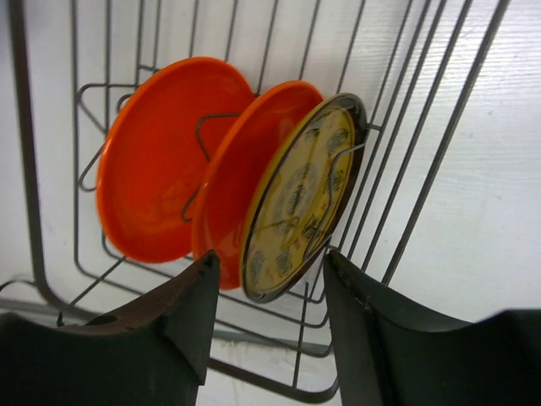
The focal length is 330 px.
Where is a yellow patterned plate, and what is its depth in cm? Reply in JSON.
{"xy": [293, 213], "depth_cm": 23.6}
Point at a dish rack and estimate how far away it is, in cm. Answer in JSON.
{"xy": [419, 17], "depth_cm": 23.4}
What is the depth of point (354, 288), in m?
0.097
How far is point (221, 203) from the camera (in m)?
0.175
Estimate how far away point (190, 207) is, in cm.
24.0
